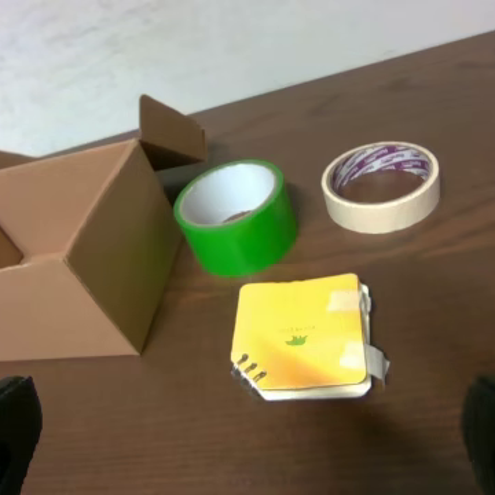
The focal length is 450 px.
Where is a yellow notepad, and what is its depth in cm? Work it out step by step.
Pixel: (301, 318)
Endpoints: (235, 340), (368, 334)
Apparent size = sqrt((368 - 235)^2 + (340 - 334)^2) = 133 px
Physical size ≈ 8.2 cm
Depth = focal length * physical size / apparent size = 450 * 8.2 / 133 = 27.7 cm
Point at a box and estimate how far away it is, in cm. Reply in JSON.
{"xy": [21, 275], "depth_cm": 26.5}
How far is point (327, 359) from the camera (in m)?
0.253
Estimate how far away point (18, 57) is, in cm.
57.8
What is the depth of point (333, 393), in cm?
24.5
